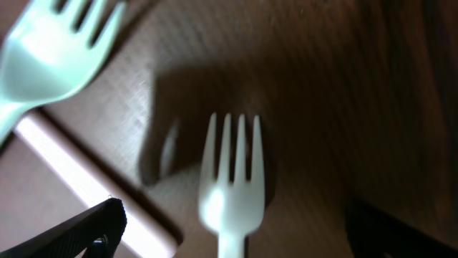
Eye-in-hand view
Could you work out the full three-part move from my fingertips to the fork at x=231, y=200 (centimetres)?
Answer: 0.1 centimetres to the right, 0.7 centimetres up, 0.1 centimetres back
